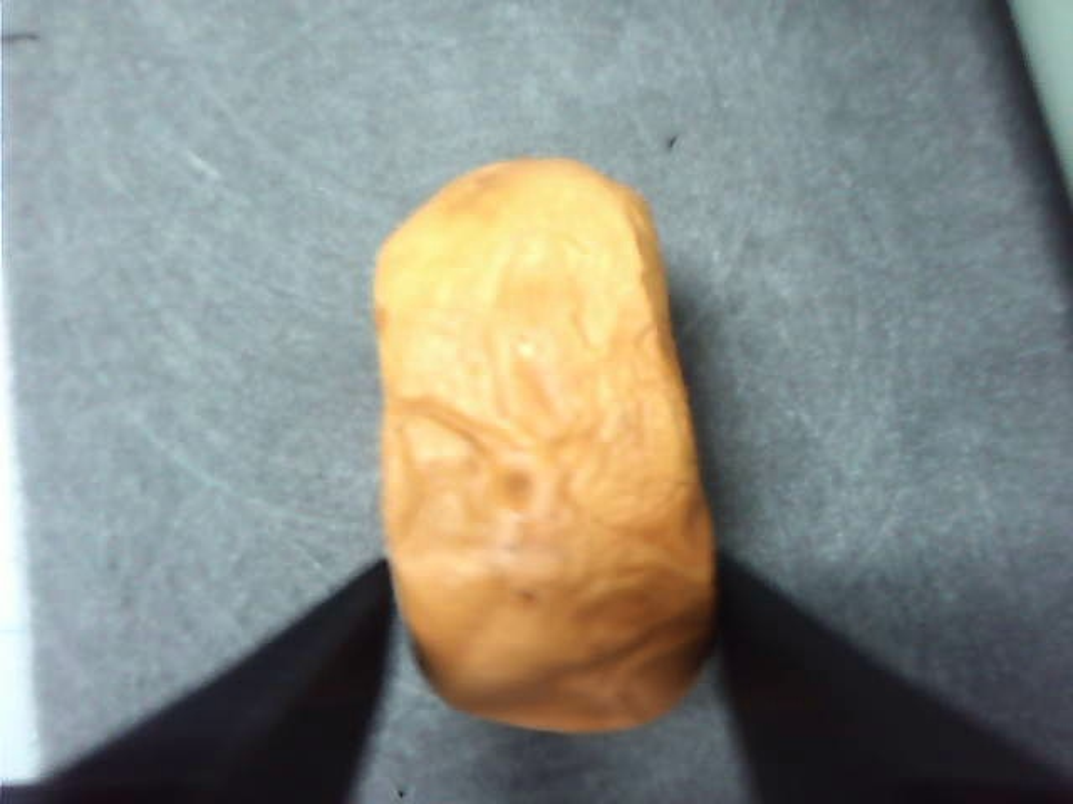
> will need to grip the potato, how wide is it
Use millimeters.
42mm
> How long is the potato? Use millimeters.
81mm
